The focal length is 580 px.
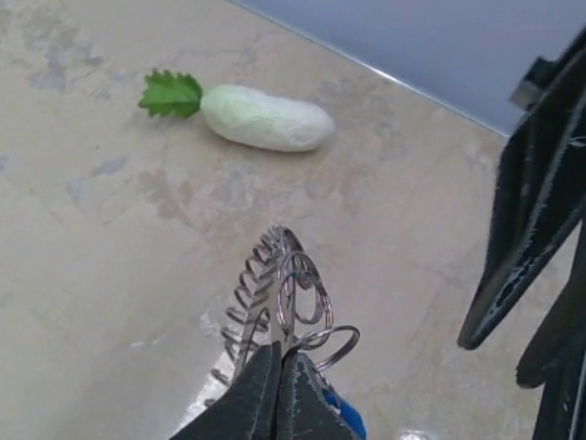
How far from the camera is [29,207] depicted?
506 millimetres

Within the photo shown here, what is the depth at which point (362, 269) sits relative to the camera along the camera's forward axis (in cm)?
53.3

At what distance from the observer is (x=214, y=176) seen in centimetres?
56.3

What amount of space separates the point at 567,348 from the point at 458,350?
34.7 centimetres

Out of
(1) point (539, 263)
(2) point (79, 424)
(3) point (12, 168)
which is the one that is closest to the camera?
(1) point (539, 263)

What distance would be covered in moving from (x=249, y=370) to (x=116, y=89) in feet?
1.75

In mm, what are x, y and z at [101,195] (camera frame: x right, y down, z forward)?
(-170, -21, 526)

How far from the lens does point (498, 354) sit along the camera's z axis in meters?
0.51

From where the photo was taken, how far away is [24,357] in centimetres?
43.1

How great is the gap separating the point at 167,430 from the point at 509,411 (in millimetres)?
285

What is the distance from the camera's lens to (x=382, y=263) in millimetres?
541

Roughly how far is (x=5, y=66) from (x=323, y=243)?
1.185 feet

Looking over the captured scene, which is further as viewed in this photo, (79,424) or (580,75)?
(79,424)

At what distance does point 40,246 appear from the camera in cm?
48.7

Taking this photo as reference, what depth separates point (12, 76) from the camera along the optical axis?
0.59 meters

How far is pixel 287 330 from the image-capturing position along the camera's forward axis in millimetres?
154

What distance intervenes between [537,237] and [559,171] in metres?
0.02

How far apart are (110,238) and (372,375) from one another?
0.25m

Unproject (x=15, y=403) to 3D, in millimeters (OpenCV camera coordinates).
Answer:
(-199, 132, 412)

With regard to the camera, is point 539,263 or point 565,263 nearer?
point 539,263

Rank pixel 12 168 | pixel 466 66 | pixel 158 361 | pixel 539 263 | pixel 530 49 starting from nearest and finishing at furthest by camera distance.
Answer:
1. pixel 539 263
2. pixel 158 361
3. pixel 12 168
4. pixel 530 49
5. pixel 466 66

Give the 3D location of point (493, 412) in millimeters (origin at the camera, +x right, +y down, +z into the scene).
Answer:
(170, 164, 475)

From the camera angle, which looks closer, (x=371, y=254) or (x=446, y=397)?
(x=446, y=397)
